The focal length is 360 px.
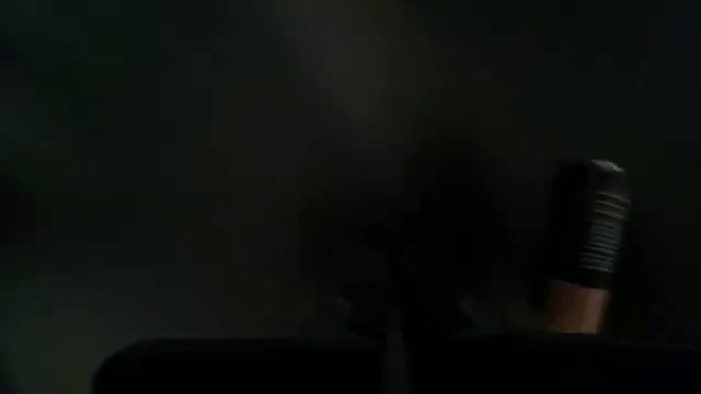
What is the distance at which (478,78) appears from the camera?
0.110m

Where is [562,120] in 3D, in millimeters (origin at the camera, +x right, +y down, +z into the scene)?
(63, -23, 106)

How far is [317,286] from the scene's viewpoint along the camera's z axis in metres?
0.130

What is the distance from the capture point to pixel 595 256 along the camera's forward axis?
0.340 ft

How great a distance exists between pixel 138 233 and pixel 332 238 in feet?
0.257

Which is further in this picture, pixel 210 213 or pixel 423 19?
pixel 210 213

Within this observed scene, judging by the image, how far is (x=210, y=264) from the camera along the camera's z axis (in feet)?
0.446

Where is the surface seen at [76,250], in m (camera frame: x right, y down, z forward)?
(-0.113, 0.021, 0.143)

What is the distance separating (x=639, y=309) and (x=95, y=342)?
20.2 centimetres

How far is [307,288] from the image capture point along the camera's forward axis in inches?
5.17

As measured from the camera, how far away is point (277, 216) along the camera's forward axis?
13.0 cm

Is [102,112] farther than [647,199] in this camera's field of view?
Yes

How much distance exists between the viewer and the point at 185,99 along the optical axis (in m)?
0.133

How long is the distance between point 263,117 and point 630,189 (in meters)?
0.119

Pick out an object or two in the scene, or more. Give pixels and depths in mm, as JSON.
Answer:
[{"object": "copper-and-black battery", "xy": [593, 252], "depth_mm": 103}]

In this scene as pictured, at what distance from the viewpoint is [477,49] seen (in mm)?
109

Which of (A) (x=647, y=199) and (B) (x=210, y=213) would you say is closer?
(A) (x=647, y=199)

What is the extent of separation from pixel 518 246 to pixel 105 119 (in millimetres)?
160
